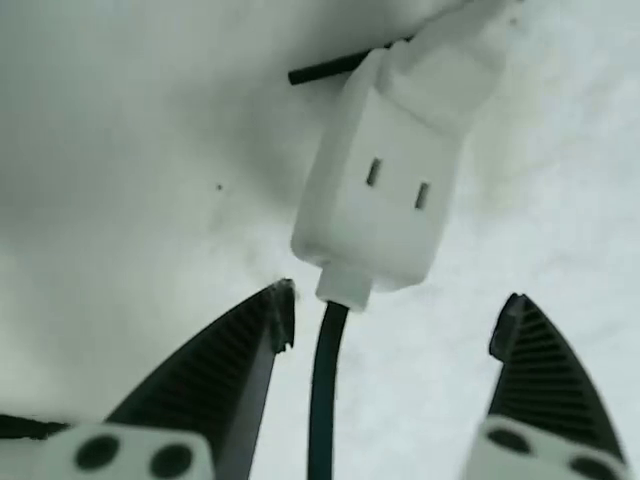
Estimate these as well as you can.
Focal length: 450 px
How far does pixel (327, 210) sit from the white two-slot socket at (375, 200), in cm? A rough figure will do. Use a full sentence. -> In the real scene, the white two-slot socket at (375, 200) and pixel (327, 210) are separated by 1 centimeter, point to point.
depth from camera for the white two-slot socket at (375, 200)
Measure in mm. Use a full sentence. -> The white two-slot socket at (375, 200) sits 98 millimeters from the camera.
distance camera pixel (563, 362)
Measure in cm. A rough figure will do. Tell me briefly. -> The z-distance from the camera to pixel (563, 362) is 9 centimeters.
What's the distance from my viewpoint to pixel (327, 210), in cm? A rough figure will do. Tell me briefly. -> Pixel (327, 210) appears at a camera distance of 10 centimeters.
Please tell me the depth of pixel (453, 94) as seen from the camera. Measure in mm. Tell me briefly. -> Looking through the camera, pixel (453, 94) is about 100 millimeters away.
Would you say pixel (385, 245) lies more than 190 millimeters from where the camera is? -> No.
